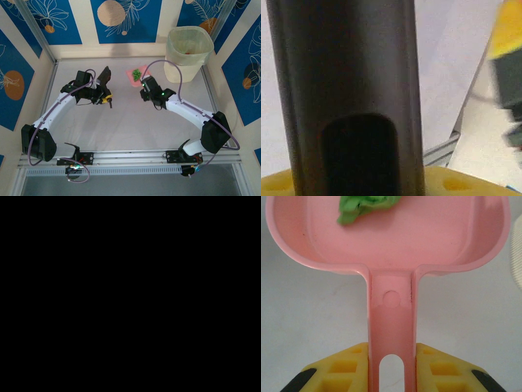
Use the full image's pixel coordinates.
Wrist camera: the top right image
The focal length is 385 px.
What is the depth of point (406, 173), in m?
0.07
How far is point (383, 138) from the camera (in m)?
0.07
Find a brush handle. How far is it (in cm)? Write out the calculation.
Location: (345, 54)
Endpoints: (273, 49), (415, 35)
Size in the image = sqrt((415 - 273)**2 + (49 - 35)**2) = 143 px
Physical size ~ 2.4 cm
Depth = focal length * physical size / size in the image = 385 * 2.4 / 143 = 6.5 cm
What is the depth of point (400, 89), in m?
0.07
